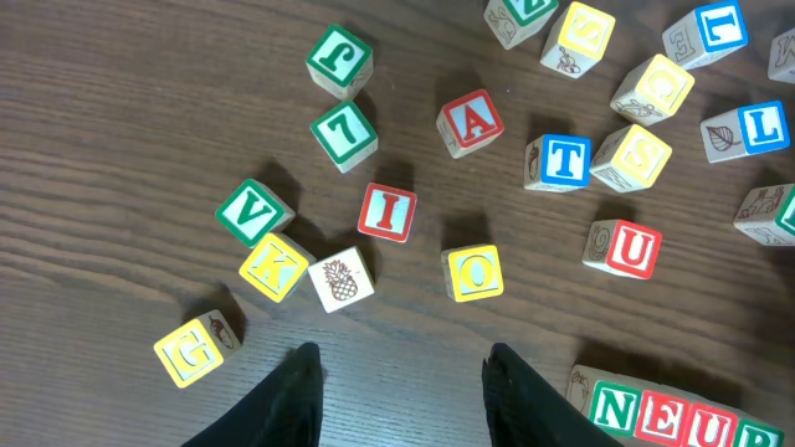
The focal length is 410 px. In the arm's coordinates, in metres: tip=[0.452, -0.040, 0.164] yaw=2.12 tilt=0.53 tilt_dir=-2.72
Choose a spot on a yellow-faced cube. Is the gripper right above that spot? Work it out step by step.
Yellow-faced cube: pixel (470, 262)
Going straight down, the gripper lands at: (379, 293)
Offset right in the image ≈ 0.052 m
Offset up in the image ≈ 0.021 m
Image right, in the arm's axes = (cos(yaw), sin(yaw)) = (cos(2.12), sin(2.12)) = (-0.522, 0.853)
Image up, in the arm's axes = (-sin(yaw), cos(yaw)) = (-0.853, -0.522)
Move = offset right × image right + offset up × image up = 0.052 × (-0.522, 0.853) + 0.021 × (-0.853, -0.522) = (-0.045, 0.033) m
Goal = tip + move = (0.452, -0.040) + (-0.045, 0.033) = (0.407, -0.007) m
Length of the move = √((-0.045)² + 0.033²) = 0.056 m
Lined up (within 0.02 m)? 0.056 ≥ 0.02, so no
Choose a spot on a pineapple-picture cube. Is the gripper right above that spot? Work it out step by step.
Pineapple-picture cube: pixel (338, 273)
Going straight down, the gripper lands at: (379, 293)
Offset right in the image ≈ -0.024 m
Offset up in the image ≈ 0.014 m
Image right, in the arm's axes = (cos(yaw), sin(yaw)) = (cos(2.12), sin(2.12)) = (-0.522, 0.853)
Image up, in the arm's axes = (-sin(yaw), cos(yaw)) = (-0.853, -0.522)
Move = offset right × image right + offset up × image up = -0.024 × (-0.522, 0.853) + 0.014 × (-0.853, -0.522) = (0.001, -0.028) m
Goal = tip + move = (0.452, -0.040) + (0.001, -0.028) = (0.453, -0.068) m
Length of the move = √(0.001² + (-0.028)²) = 0.028 m
Lined up (within 0.02 m)? 0.028 ≥ 0.02, so no
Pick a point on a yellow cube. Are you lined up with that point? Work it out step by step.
Yellow cube: pixel (630, 159)
Going straight down, the gripper lands at: (379, 293)
Offset right in the image ≈ 0.151 m
Offset up in the image ≈ 0.084 m
Image right, in the arm's axes = (cos(yaw), sin(yaw)) = (cos(2.12), sin(2.12)) = (-0.522, 0.853)
Image up, in the arm's axes = (-sin(yaw), cos(yaw)) = (-0.853, -0.522)
Move = offset right × image right + offset up × image up = 0.151 × (-0.522, 0.853) + 0.084 × (-0.853, -0.522) = (-0.150, 0.085) m
Goal = tip + move = (0.452, -0.040) + (-0.150, 0.085) = (0.302, 0.045) m
Length of the move = √((-0.150)² + 0.085²) = 0.172 m
Lined up (within 0.02 m)? 0.172 ≥ 0.02, so no
